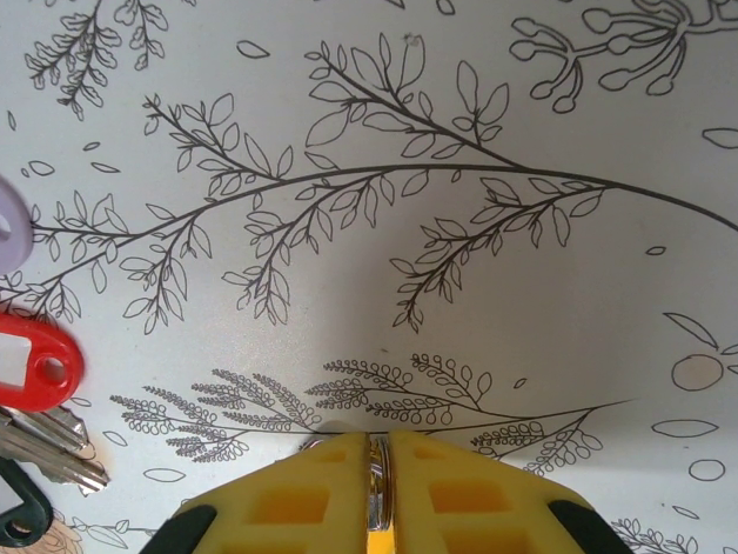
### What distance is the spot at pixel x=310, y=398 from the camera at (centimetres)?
9.9 centimetres.

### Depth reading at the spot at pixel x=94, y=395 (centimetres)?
10.9 centimetres.

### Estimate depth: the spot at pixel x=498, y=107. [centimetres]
7.4 centimetres.

